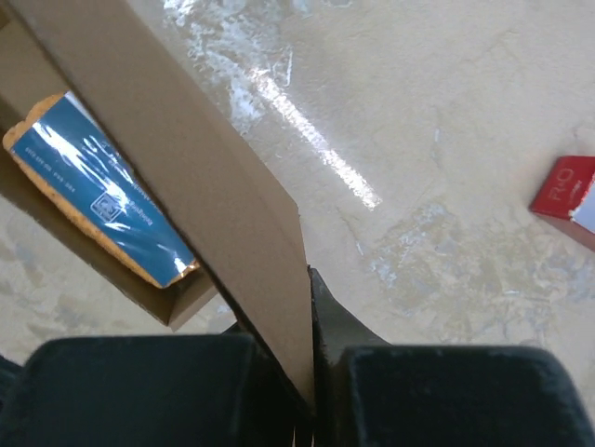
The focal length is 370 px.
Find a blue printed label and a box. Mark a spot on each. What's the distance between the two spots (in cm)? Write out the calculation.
Blue printed label: pixel (65, 146), depth: about 17.6 cm
Box: pixel (564, 200), depth: about 26.4 cm
Offset in the image plane: about 30.7 cm
Depth offset = 26.4 - 17.6 = 8.8 cm
Total distance = sqrt(offset in the image plane^2 + depth offset^2) = sqrt(30.7^2 + 8.8^2) = 31.9 cm
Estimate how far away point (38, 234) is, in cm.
23.3
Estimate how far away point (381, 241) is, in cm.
28.0
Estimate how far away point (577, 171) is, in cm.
26.3
